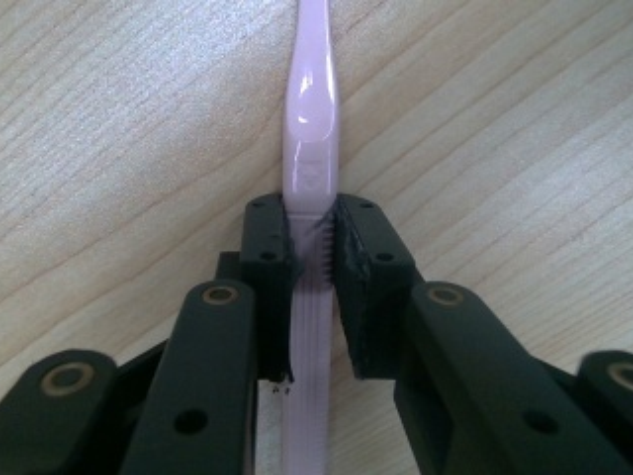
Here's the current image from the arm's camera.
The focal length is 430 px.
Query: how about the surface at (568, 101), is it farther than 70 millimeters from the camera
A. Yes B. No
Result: A. Yes
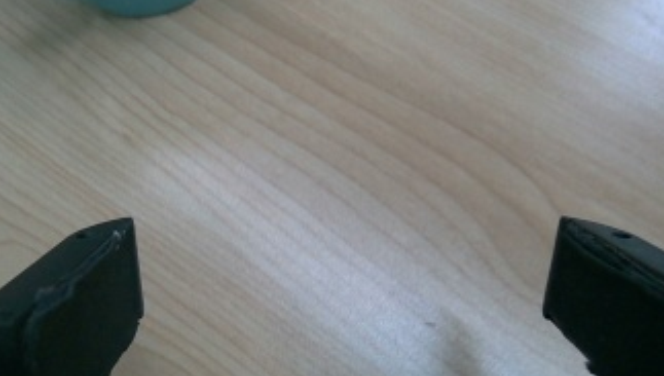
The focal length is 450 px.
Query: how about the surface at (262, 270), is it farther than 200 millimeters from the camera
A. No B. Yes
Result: A. No
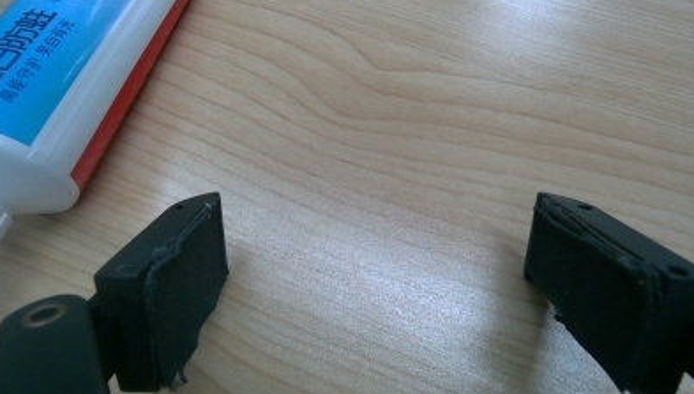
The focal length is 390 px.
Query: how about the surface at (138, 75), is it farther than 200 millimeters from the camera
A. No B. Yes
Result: A. No
